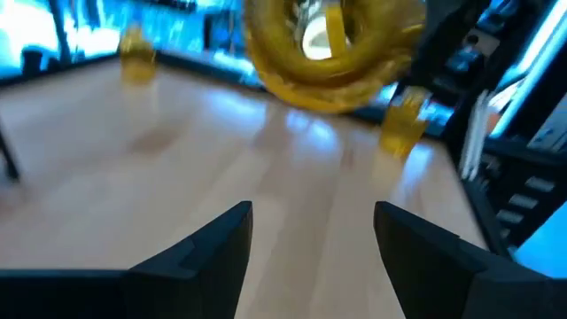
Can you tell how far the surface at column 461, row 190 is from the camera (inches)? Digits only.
17.1

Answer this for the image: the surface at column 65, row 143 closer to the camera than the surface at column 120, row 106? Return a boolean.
true

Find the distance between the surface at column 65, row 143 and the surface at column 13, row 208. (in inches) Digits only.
4.6

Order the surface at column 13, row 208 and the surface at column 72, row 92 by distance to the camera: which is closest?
surface at column 13, row 208

